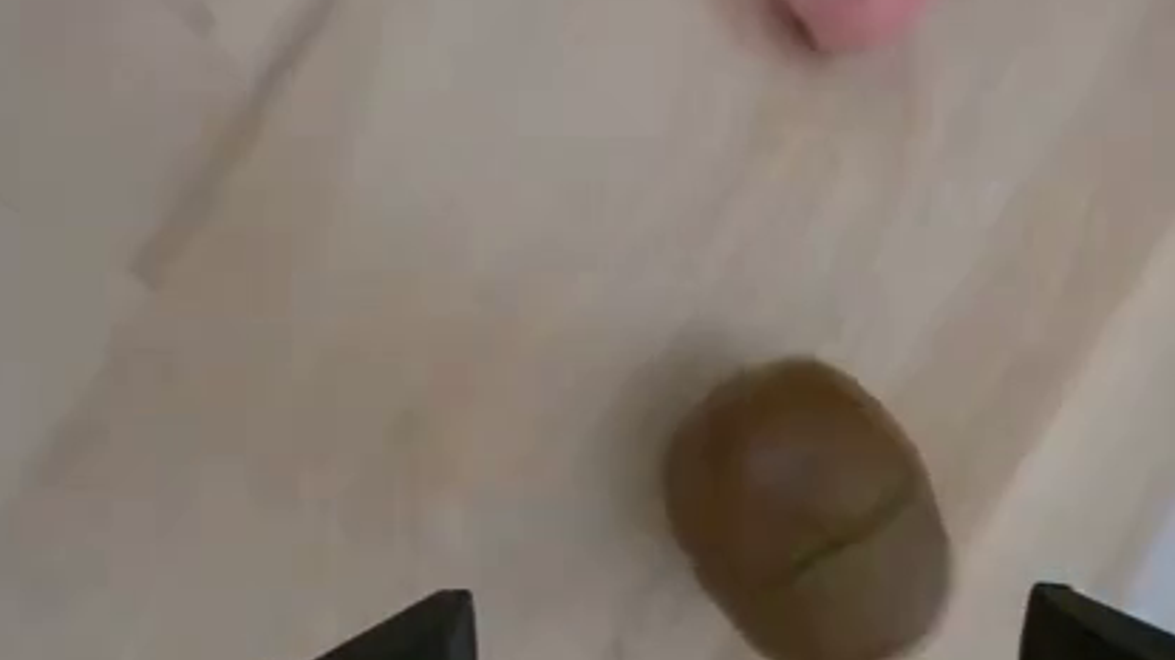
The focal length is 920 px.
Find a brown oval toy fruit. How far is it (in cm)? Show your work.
Location: (802, 505)
Edges: (704, 580), (918, 458)
Apparent size = √((918 − 704)² + (580 − 458)²) = 246 px
True size ≈ 4.7 cm
Distance = focal length × true size / apparent size = 920 × 4.7 / 246 = 17.6 cm
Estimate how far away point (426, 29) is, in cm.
16.1
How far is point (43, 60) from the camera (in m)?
0.142
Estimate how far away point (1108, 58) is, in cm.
21.7
